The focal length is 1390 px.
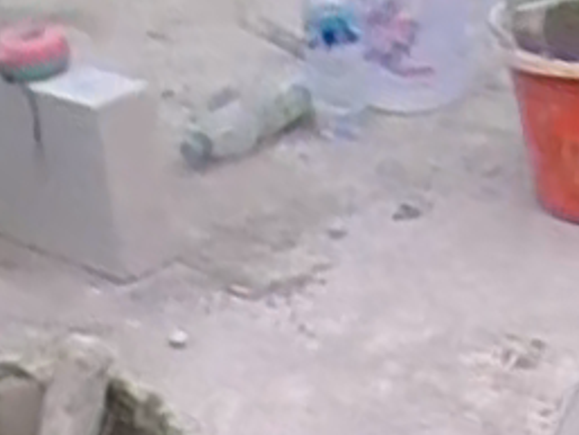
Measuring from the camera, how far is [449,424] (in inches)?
47.31

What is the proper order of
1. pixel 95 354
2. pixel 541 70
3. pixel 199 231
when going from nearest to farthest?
pixel 95 354 < pixel 541 70 < pixel 199 231

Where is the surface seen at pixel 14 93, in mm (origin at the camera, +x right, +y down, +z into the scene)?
(-288, -130, 1504)

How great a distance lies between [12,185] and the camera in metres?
1.581

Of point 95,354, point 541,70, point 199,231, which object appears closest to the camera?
point 95,354

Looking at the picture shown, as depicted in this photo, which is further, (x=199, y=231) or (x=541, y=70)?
(x=199, y=231)

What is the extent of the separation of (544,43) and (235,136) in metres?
0.419

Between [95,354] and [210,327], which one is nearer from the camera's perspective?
[95,354]

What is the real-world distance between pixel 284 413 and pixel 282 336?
0.169 metres

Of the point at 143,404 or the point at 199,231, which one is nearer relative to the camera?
the point at 143,404

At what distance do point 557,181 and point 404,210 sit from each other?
203mm

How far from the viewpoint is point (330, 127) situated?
190.5cm

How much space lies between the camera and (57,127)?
1.478 m

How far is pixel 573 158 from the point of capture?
148.7cm

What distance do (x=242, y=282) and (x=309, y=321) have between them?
0.439 ft

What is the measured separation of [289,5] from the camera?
249.5cm

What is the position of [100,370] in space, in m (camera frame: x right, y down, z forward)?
(-0.117, 0.095, 0.870)

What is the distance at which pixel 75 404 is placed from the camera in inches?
34.12

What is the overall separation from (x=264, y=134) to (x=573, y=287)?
1.879 ft

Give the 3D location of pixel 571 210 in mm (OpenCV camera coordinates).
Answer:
(321, -8, 1575)

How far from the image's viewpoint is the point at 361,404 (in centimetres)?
123.5

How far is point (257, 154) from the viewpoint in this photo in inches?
71.01

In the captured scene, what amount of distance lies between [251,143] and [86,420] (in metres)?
0.972
